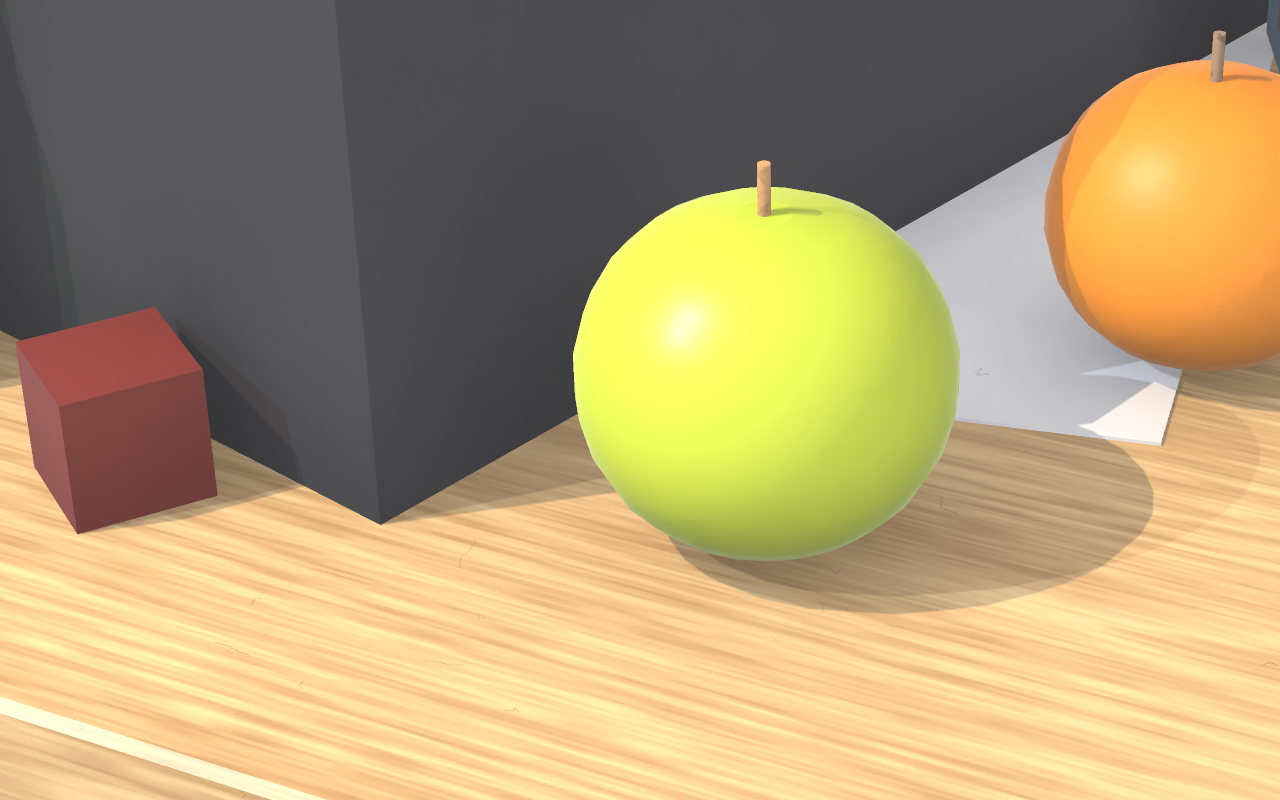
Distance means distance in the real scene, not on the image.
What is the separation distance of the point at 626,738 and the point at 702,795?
2.1 cm

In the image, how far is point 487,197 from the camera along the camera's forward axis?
1.927 feet

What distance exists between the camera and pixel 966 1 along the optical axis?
26.98 inches

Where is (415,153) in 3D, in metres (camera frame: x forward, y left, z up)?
(0.568, 0.042, 0.046)

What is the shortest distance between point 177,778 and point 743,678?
101mm

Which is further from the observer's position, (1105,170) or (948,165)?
(948,165)

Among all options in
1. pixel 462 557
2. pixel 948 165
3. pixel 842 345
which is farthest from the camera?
pixel 948 165

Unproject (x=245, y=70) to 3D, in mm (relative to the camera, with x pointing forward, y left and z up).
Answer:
(567, 73, 61)

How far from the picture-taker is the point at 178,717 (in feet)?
1.78

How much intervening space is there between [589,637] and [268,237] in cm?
9.9

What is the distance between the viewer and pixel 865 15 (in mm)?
659

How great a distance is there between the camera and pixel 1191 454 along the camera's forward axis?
60.9cm

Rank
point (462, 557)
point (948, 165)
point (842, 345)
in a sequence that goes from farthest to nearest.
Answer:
point (948, 165)
point (462, 557)
point (842, 345)

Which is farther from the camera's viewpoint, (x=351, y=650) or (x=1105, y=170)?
(x=1105, y=170)

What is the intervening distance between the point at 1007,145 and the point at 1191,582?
0.17m

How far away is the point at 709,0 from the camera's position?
24.32 inches

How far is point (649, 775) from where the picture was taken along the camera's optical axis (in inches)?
20.64

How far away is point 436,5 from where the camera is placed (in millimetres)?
560

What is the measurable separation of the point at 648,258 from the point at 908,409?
55 millimetres

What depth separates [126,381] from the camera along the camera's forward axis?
23.19 inches

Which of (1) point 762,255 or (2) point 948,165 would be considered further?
(2) point 948,165

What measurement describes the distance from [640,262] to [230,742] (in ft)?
0.37

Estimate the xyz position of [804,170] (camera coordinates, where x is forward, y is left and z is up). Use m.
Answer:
(0.661, -0.036, 0.050)
